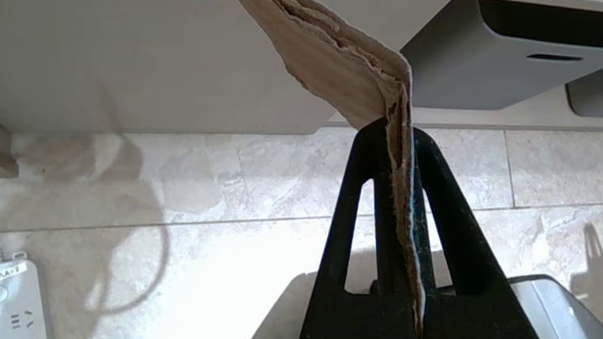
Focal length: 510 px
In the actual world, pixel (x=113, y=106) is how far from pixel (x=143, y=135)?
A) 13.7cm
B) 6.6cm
A) 13.7cm
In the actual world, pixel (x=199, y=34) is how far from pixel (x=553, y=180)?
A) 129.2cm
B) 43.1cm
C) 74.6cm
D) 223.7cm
C) 74.6cm
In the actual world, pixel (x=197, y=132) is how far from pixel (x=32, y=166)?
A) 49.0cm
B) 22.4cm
B) 22.4cm
